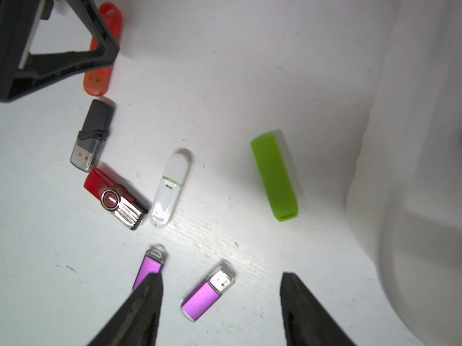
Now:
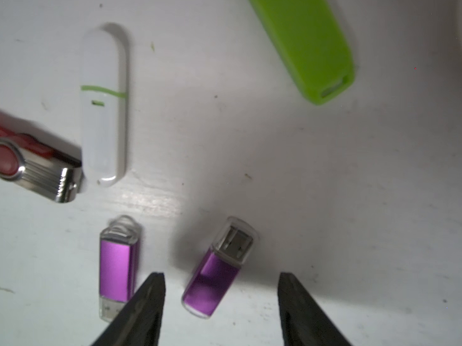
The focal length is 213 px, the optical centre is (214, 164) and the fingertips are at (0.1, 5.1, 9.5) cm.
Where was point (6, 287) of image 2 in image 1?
[71, 267]
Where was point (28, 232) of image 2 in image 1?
[101, 238]
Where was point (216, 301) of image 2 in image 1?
[201, 312]
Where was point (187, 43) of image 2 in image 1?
[221, 170]
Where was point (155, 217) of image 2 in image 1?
[178, 251]
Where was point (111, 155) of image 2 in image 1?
[167, 213]
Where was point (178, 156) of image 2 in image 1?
[201, 222]
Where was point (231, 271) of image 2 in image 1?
[214, 295]
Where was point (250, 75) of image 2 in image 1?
[249, 194]
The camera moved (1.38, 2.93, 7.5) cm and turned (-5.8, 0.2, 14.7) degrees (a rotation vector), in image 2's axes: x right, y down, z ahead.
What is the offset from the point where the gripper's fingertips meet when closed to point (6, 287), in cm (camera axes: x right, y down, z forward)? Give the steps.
In image 1: (71, 267)
Lens distortion: small
With the camera's turn undone = (71, 267) rotated by (5.8, -0.2, -14.7) degrees = (104, 273)
Disparity in x = 104 − 6 = 98 px
Pixels from centre = 104 − 214 = -110 px
Depth = (focal length × move right − pixels from centre × move ahead) / disparity = (213 × 1.38 − (-110) × 7.5) / 98 = (293.94 − (-825)) / 98 = 1118.94 / 98 = 11.4 cm
Right of the camera ≈ -11.2 cm
Down from the camera ≈ 6.2 cm
From the fingertips = (right, down, depth) − fingertips = (-11.2, 6.2, 11.4) − (0.1, 5.1, 9.5) = (-11.3, 1.1, 1.9) cm
Is that point where the fingertips would close? no
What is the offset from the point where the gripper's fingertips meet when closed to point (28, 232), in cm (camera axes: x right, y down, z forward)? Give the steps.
In image 1: (101, 238)
Lens distortion: small
With the camera's turn undone = (101, 238) rotated by (5.8, -0.2, -14.7) degrees = (123, 240)
Disparity in x = 123 − 28 = 95 px
Pixels from centre = 123 − 214 = -91 px
Depth = (focal length × move right − pixels from centre × move ahead) / disparity = (213 × 1.38 − (-91) × 7.5) / 95 = (293.94 − (-682.5)) / 95 = 976.44 / 95 = 10.3 cm
Right of the camera ≈ -9.0 cm
Down from the camera ≈ 3.1 cm
From the fingertips = (right, down, depth) − fingertips = (-9.0, 3.1, 10.3) − (0.1, 5.1, 9.5) = (-9.1, -2.0, 0.8) cm
Is that point where the fingertips would close? no
